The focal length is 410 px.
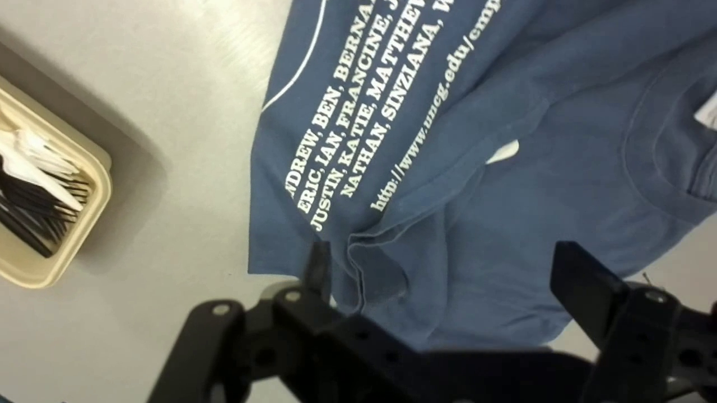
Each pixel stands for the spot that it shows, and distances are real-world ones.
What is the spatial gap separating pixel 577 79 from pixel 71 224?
408mm

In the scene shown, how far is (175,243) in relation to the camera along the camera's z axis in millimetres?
370

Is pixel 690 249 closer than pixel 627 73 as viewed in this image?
No

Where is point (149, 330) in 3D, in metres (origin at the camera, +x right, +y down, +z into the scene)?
(-0.215, 0.132, 0.421)

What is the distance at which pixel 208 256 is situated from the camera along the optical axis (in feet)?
1.23

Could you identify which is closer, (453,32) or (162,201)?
(453,32)

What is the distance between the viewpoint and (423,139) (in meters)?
0.29

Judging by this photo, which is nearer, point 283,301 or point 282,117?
point 283,301

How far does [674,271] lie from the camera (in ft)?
1.13

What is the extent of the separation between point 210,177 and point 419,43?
0.19 metres

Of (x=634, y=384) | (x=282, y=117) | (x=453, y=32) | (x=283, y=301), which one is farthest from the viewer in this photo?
(x=282, y=117)

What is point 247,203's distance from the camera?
34.5cm

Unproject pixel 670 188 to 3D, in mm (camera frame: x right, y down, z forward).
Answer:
(225, -10, 298)

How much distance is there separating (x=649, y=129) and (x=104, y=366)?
21.98 inches

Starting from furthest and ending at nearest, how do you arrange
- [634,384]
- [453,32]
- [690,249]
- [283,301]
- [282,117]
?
[690,249] → [282,117] → [453,32] → [283,301] → [634,384]

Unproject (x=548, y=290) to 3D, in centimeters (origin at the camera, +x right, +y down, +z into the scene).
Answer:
(15.9, 7.5, 34.7)

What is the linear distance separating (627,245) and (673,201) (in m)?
0.04

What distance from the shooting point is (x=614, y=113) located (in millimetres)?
280

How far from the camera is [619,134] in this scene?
28.6 cm

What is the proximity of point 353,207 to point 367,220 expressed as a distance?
1.5 centimetres

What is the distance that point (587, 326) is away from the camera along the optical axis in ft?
0.44

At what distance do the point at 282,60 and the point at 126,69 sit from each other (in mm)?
121

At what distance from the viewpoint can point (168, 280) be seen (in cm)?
39.0
